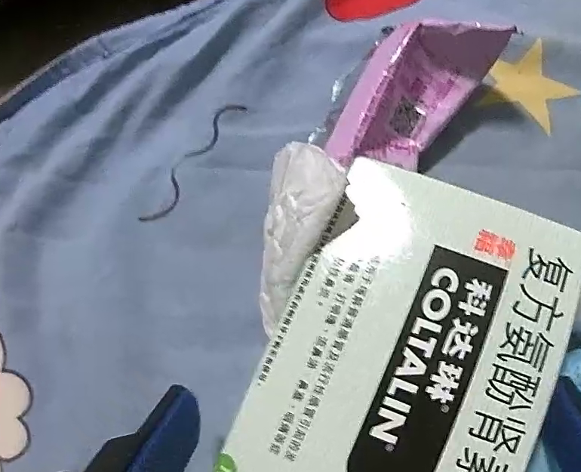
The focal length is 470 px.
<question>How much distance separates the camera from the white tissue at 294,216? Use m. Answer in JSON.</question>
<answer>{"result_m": 0.127}</answer>
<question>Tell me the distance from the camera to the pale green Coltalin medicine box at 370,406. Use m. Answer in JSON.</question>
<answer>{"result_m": 0.100}</answer>
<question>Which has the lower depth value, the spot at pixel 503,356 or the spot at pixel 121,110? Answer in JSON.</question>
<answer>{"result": "spot at pixel 503,356"}</answer>
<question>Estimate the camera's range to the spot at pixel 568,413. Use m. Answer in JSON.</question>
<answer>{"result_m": 0.085}</answer>
